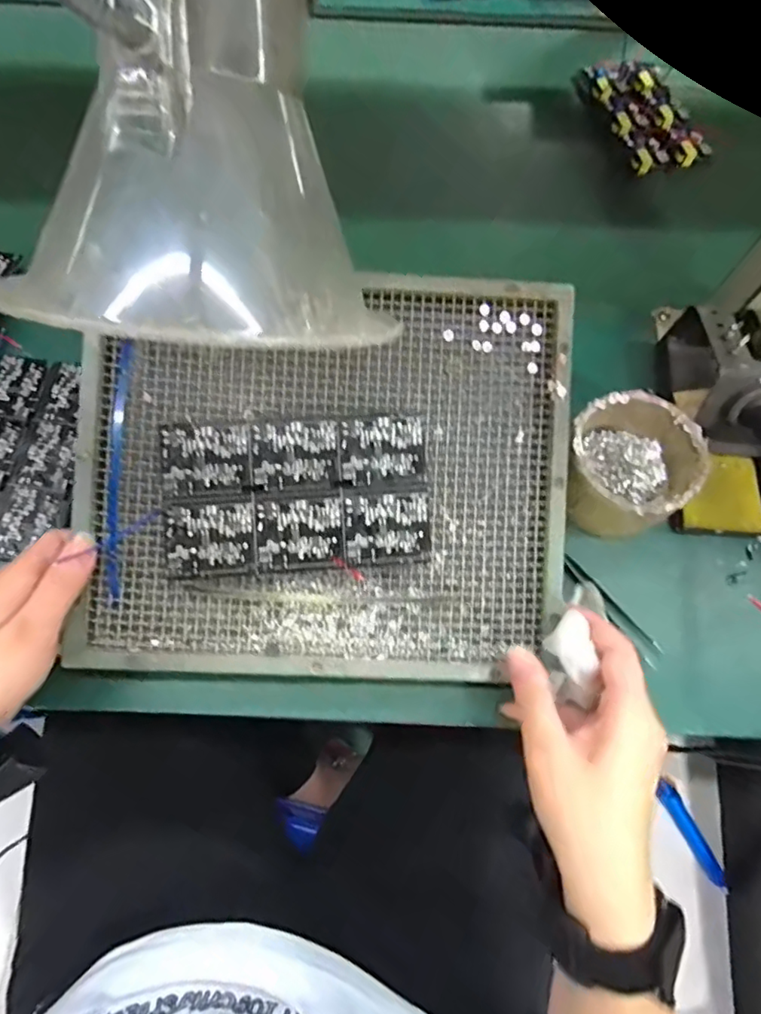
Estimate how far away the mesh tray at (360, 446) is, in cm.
33.6
